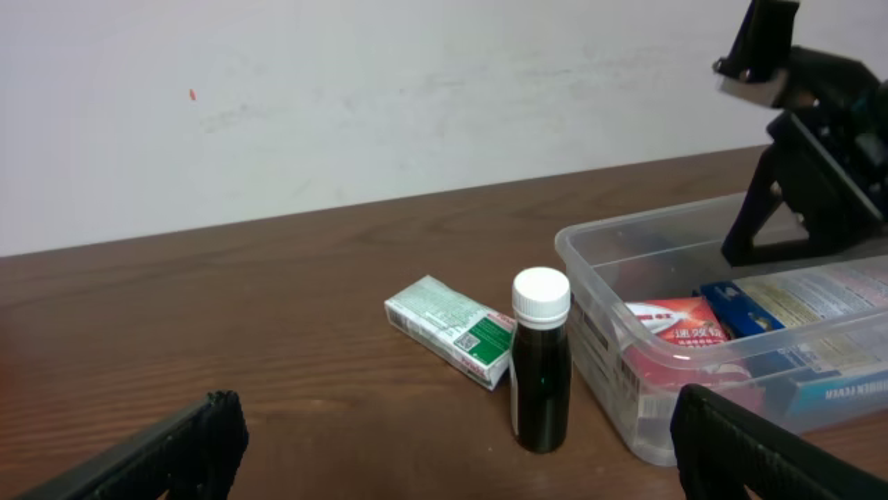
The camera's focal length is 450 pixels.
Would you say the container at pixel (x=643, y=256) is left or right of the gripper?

Right.

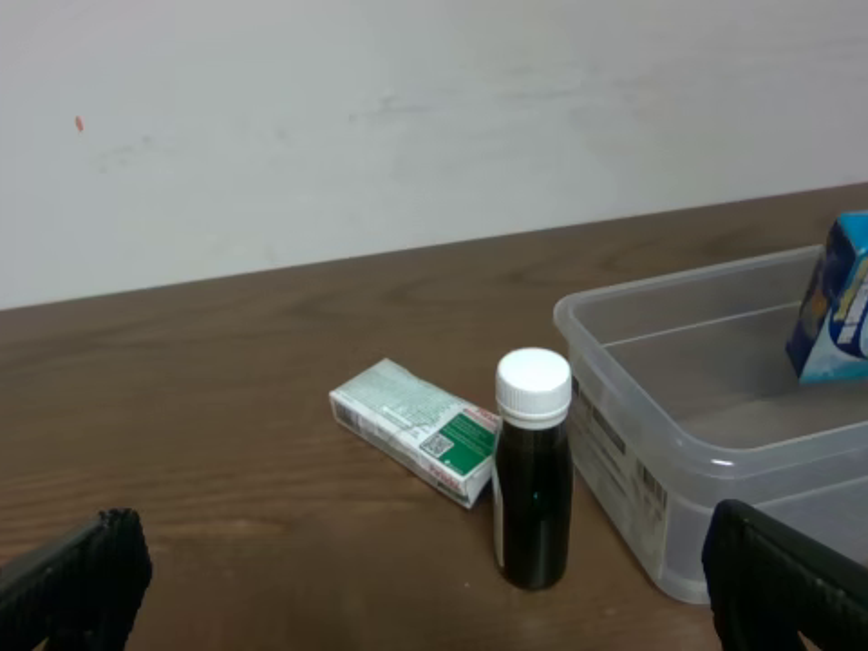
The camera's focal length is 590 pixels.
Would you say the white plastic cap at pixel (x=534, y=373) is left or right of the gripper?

Right.

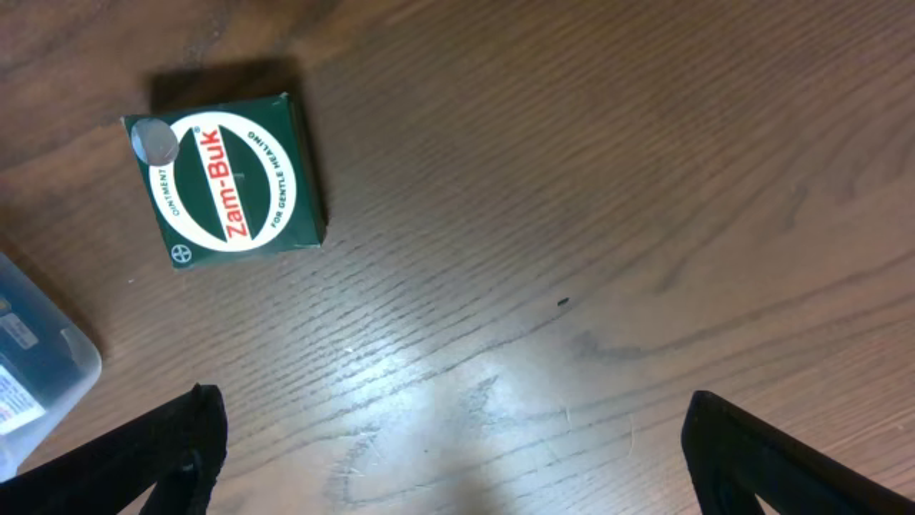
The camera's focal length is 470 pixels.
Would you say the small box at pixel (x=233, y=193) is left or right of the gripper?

Left.

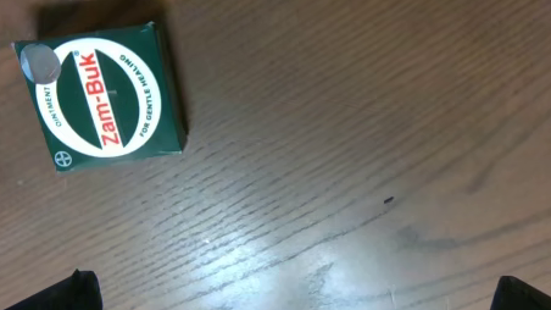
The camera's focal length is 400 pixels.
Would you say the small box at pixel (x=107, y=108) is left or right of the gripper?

Left.

